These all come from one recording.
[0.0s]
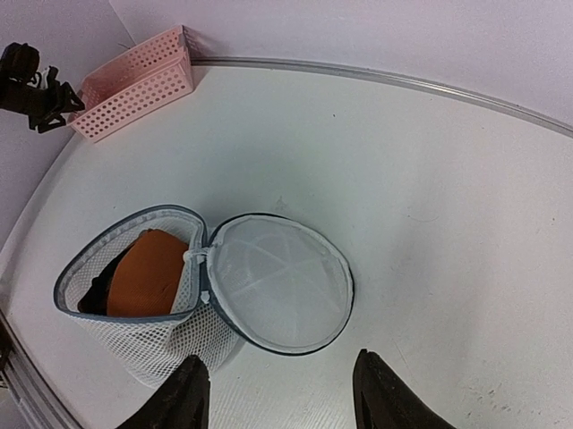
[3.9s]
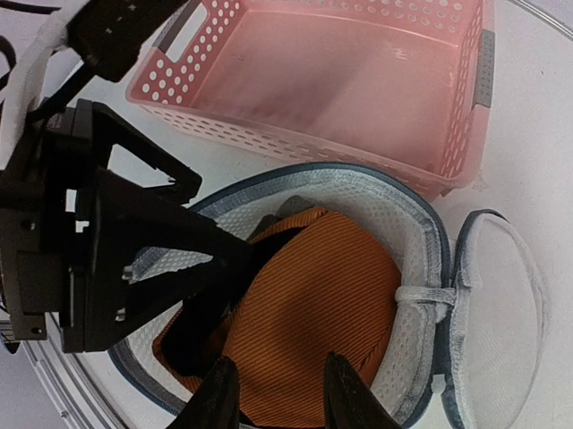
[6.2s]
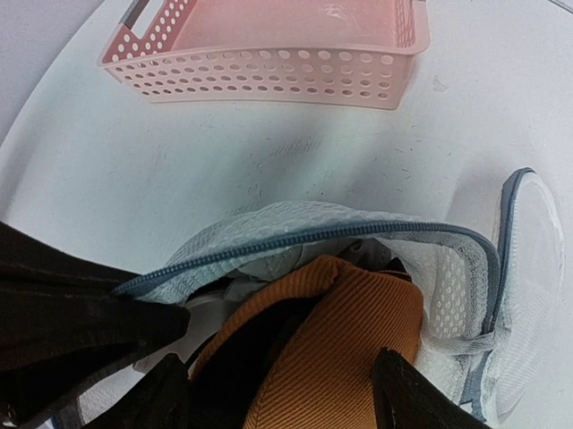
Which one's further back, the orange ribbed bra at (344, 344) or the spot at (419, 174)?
the spot at (419, 174)
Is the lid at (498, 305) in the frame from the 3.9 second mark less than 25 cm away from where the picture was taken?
yes
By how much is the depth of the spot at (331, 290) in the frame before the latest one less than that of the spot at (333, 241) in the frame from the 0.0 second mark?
22.4 cm
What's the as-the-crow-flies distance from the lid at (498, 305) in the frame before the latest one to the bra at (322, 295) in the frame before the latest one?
about 10.6 cm
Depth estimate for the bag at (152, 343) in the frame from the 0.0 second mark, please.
about 22.9 cm
